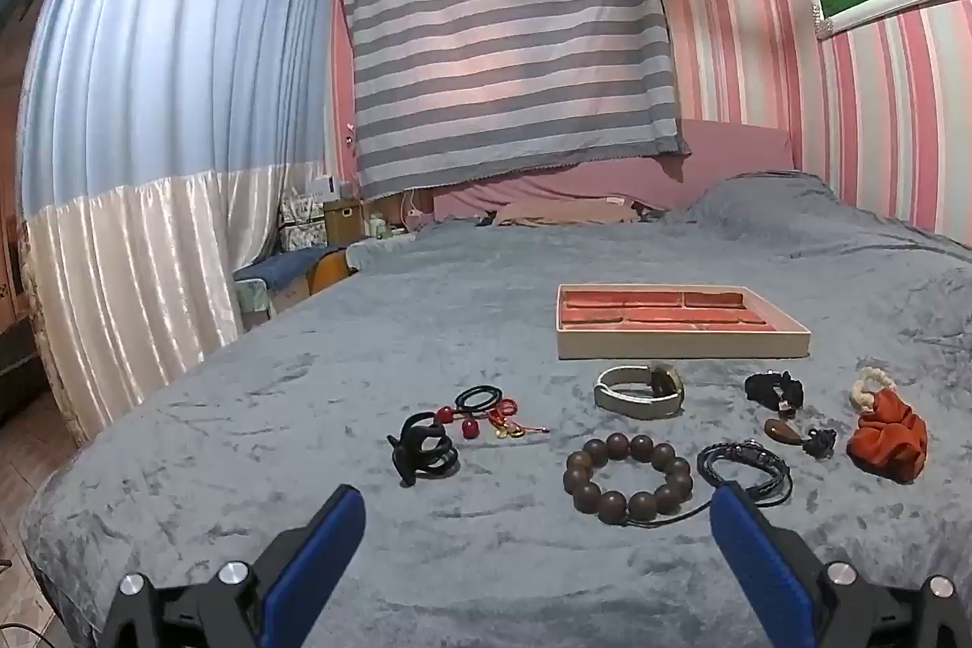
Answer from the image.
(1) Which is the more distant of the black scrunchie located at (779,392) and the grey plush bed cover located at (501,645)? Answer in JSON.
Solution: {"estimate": "black scrunchie"}
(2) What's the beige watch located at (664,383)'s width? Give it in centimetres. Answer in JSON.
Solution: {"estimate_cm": 8.3}
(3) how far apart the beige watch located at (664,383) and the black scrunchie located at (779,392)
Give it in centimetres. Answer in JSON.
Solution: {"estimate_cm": 13.7}
